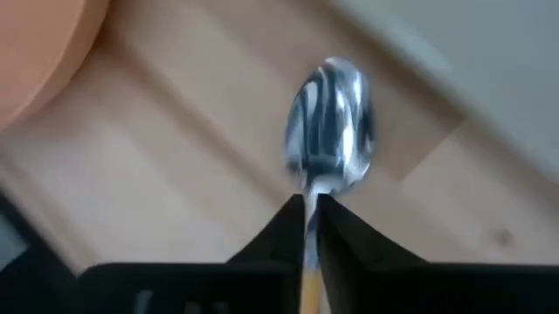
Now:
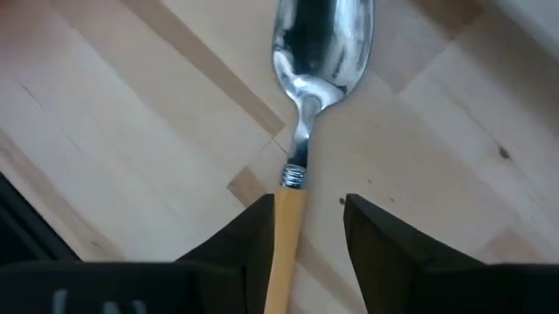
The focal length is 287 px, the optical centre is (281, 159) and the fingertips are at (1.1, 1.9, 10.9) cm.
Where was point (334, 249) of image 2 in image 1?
out of view
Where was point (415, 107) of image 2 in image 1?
[416, 195]
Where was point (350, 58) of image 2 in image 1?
[356, 153]
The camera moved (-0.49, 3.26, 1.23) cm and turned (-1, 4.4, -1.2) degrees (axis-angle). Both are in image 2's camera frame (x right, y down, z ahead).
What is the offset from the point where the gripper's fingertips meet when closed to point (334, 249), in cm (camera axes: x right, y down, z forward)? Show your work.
Same point in image 1: out of view, so can't triangulate
Estimated depth ≈ 11.8 cm
Right of the camera = (x - centre x) * depth / focal length = (334 - 281) * 11.8 / 287 = 2.2 cm
Down from the camera = (y - centre y) * depth / focal length = (249 - 159) * 11.8 / 287 = 3.7 cm
From the fingertips = (right, down, depth) - fingertips = (2.2, 3.7, 11.8) - (1.1, 1.9, 10.9) = (1.1, 1.8, 0.9) cm
If I closed now, would that point be between the fingertips? no
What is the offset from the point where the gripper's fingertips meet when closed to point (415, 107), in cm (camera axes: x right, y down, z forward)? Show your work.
Same point in image 1: (416, 195)
Lens distortion: small
With the camera's turn undone = (416, 195) rotated by (1, -4.4, 1.2) degrees = (389, 191)
Parallax in y = 191 - 107 = 84 px
Pixels from centre = 191 - 159 = 32 px
Depth = (focal length * move down - pixels from centre * move ahead) / parallax = (287 * 3.26 - 32 * 1.23) / 84 = (935.62 - 39.36) / 84 = 896.26 / 84 = 10.7 cm
Right of the camera = (x - centre x) * depth / focal length = (415 - 281) * 10.7 / 287 = 5.0 cm
Down from the camera = (y - centre y) * depth / focal length = (107 - 159) * 10.7 / 287 = -1.9 cm
From the fingertips = (right, down, depth) - fingertips = (5.0, -1.9, 10.7) - (1.1, 1.9, 10.9) = (3.9, -3.8, -0.2) cm
If I closed now, would that point be between the fingertips? no
